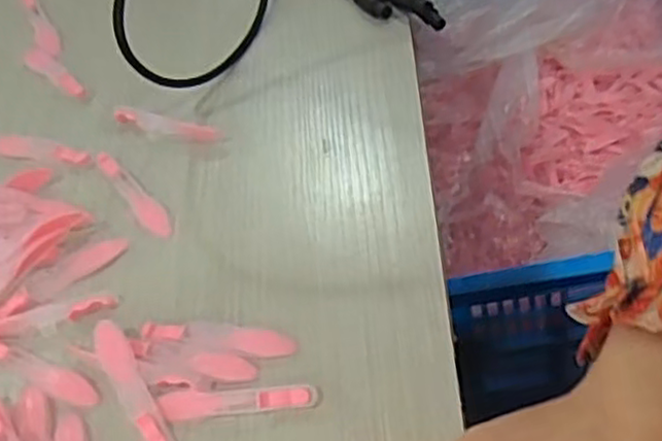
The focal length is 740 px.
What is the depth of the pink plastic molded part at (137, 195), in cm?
42.6
